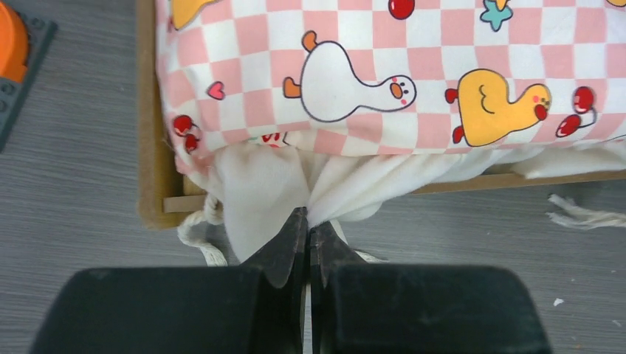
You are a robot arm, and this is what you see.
### With the point at <243, 226> as zero, what's the depth of the point at <157, 189>? Measure in mm. Use a full sentence.
The range offset of the point at <157, 189> beyond the point at <243, 226> is 27 mm.

### how far apart the point at <240, 47> and the point at <243, 226>
Measure in mm. Use a full sentence.
The distance from the point at <240, 47> to the point at <243, 226> is 87 mm.

### From this vantage point, how far off is the point at <441, 202>? Measure in mm. Use a full sentence.
The depth of the point at <441, 202> is 310 mm.

### Next: the point at <126, 63> or the point at <613, 125>, which is closer to the camera? Use a full sentence.
The nearer to the camera, of the point at <126, 63> and the point at <613, 125>, is the point at <613, 125>.

### which one closer to camera, the point at <171, 225> or the point at <240, 47>? Use a full sentence.
Between the point at <171, 225> and the point at <240, 47>, the one that comes first in depth is the point at <240, 47>.

### How far is the point at <171, 225> located from the point at <157, 189>? Measure in mm. Use a full sentence.
The distance separating the point at <171, 225> and the point at <157, 189> is roughly 27 mm.

### Next, the distance between the point at <126, 63> and the point at <441, 202>. Measure in mm. Use a full sentence.
The 3D distance between the point at <126, 63> and the point at <441, 202> comes to 326 mm.

